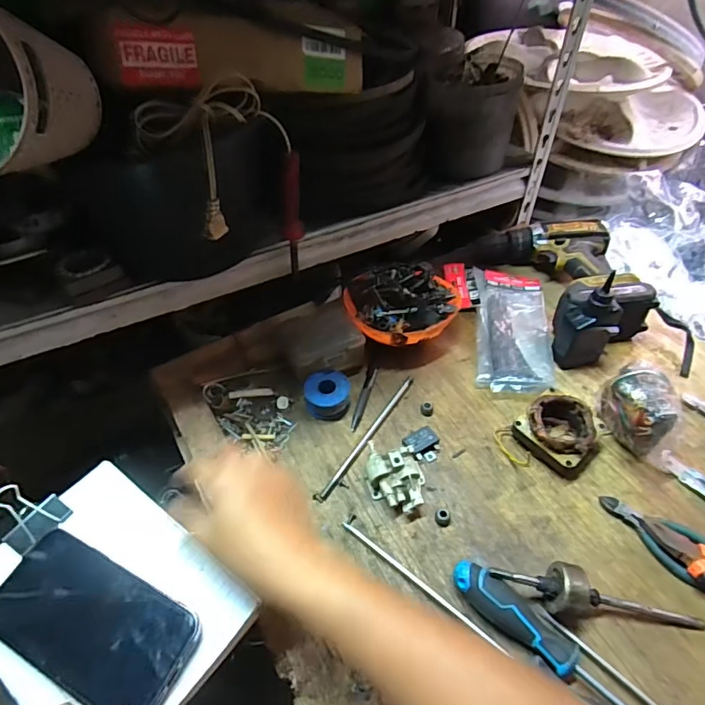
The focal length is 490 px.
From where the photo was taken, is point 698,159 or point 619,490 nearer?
point 619,490

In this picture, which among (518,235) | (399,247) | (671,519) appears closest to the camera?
(671,519)

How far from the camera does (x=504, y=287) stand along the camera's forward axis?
71.0 cm

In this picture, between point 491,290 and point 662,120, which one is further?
point 662,120

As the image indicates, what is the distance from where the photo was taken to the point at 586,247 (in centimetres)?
72.5

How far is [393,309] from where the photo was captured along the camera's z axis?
0.643m

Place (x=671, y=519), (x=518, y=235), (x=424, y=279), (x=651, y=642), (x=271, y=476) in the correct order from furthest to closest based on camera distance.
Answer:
1. (x=518, y=235)
2. (x=424, y=279)
3. (x=671, y=519)
4. (x=651, y=642)
5. (x=271, y=476)

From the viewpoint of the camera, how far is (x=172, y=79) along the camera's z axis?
49.6 centimetres

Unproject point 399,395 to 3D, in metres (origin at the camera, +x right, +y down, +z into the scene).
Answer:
(0.059, 0.053, 0.603)

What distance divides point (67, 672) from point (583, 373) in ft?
1.982

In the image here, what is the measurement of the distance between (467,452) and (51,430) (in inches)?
22.13

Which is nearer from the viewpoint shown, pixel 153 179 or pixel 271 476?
pixel 271 476

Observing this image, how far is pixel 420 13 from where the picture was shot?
824 mm

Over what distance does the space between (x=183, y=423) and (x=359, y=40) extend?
48.7 cm

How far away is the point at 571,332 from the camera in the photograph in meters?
0.594

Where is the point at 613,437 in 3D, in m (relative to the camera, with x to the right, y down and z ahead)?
(0.294, 0.095, 0.546)

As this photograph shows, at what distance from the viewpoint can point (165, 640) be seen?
35.1 cm

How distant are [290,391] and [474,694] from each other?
15.47 inches

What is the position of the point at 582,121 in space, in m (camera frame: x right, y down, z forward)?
(0.406, -0.407, 0.856)

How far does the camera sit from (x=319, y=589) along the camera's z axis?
31.8cm

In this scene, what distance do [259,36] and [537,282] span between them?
0.479 m

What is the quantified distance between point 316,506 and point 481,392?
0.244 m

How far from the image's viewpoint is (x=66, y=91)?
0.382m
